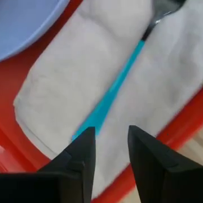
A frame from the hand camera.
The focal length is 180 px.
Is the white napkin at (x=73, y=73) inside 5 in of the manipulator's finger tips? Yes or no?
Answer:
Yes.
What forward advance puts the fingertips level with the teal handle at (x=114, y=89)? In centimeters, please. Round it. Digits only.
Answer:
6
